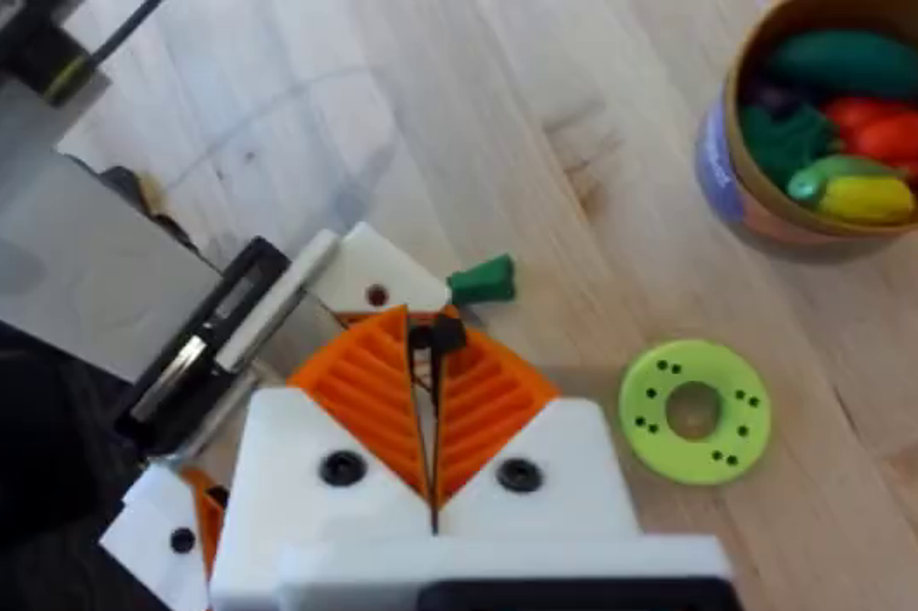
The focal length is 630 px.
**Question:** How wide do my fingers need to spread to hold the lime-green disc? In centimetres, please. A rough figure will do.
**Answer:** 9 cm

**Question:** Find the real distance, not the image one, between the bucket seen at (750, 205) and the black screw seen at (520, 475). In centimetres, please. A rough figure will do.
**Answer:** 29 cm

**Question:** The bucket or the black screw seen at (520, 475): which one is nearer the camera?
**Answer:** the black screw

